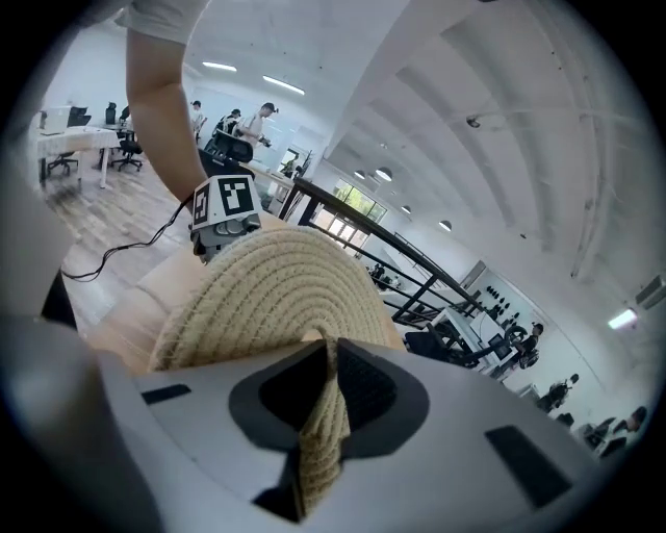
[INFO] the spot at pixel [452, 165] depth (from camera): 3.34 m
[INFO] z offset the spot at pixel [476, 229] from the spot at pixel [452, 318]: 3.18 m
[INFO] the spot at pixel [431, 138] depth from viewpoint: 2.95 m
[INFO] more remote of the spot at pixel [204, 189] and the spot at pixel [193, 280]: The spot at pixel [193, 280]
[INFO] Distance (the spot at pixel [193, 280], the spot at pixel [431, 138]): 5.05 m
[INFO] 3D dist the spot at pixel [452, 165] to the spot at pixel [391, 154]: 2.15 m
[INFO] measured depth of the spot at pixel [391, 154]: 4.69 m
